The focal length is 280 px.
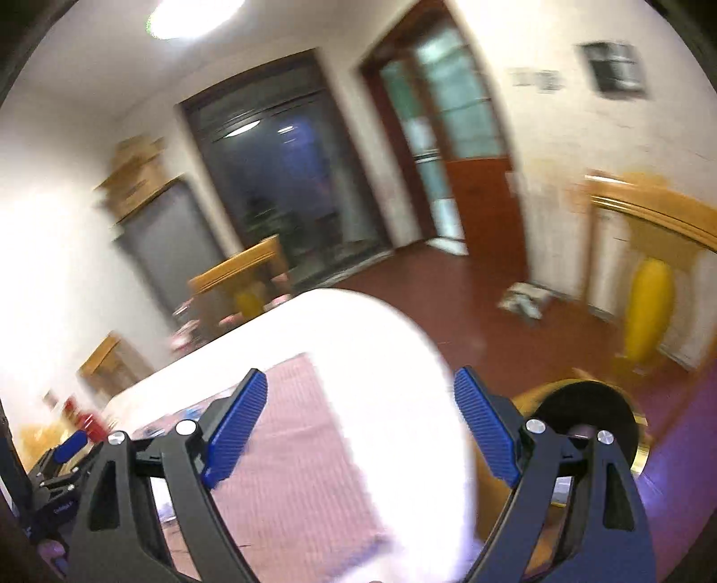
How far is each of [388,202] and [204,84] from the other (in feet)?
7.79

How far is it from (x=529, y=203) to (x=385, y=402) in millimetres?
1540

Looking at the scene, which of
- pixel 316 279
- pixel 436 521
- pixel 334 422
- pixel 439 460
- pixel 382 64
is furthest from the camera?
pixel 316 279

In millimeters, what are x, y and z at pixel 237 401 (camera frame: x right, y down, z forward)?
(-46, 39, 88)

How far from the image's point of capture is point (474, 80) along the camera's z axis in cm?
130.8

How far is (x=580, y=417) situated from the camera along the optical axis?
1.193 feet

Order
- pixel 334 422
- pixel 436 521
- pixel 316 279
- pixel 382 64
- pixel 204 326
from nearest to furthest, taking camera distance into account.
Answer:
1. pixel 436 521
2. pixel 334 422
3. pixel 204 326
4. pixel 382 64
5. pixel 316 279

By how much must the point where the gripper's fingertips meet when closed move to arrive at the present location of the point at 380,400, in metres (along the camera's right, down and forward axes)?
(0.026, 0.119, 0.260)

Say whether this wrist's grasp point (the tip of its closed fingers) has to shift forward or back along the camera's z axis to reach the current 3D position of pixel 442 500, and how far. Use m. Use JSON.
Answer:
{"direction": "forward", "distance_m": 0.095}

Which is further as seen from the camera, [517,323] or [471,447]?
[517,323]

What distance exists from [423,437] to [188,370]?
0.73m

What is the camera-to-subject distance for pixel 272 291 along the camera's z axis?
1.04 metres

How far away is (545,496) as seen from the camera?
4.3 cm

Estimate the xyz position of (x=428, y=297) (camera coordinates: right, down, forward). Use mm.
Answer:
(509, 10, 2056)

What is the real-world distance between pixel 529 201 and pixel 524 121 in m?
0.49

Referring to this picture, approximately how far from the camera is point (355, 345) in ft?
1.75

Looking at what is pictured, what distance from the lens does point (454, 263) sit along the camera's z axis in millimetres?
2371

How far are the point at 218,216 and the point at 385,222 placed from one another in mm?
1722

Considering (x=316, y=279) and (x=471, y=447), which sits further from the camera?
(x=316, y=279)

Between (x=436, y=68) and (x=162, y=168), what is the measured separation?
2386mm

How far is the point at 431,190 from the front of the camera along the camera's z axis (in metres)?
2.84

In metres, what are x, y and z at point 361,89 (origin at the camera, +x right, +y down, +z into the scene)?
(0.000, -2.138, 2.262)

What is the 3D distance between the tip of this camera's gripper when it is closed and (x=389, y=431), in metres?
0.25

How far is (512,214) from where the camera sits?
1.53m

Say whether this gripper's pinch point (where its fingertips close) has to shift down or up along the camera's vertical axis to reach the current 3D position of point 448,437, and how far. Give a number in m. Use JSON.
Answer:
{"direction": "down", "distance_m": 0.137}

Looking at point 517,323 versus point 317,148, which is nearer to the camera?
point 517,323

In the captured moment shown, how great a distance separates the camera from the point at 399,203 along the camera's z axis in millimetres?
2845
